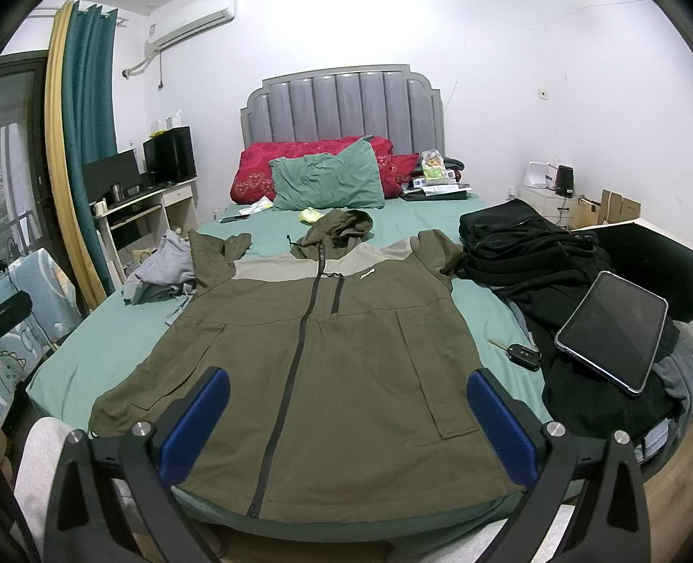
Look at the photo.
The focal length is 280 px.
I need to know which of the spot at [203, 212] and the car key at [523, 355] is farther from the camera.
The spot at [203, 212] is more distant.
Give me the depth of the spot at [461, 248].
The spot at [461, 248] sits about 65.8 centimetres away.
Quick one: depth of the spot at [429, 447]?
I'd estimate 27.1 centimetres.
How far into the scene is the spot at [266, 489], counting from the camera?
Close to 23.3 centimetres.
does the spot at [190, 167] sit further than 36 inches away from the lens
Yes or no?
yes
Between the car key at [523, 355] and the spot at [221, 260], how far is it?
Somewhere around 77.0 centimetres.
